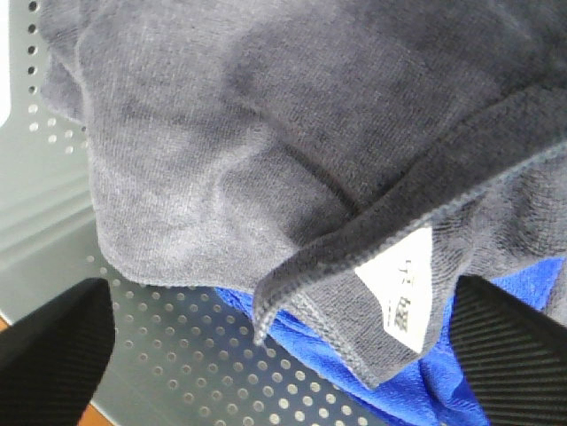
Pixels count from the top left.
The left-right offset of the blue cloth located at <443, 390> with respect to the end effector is 9 cm to the right.
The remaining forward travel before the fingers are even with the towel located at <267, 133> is 7 cm.
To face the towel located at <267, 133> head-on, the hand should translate 0 cm to the left and 3 cm up.
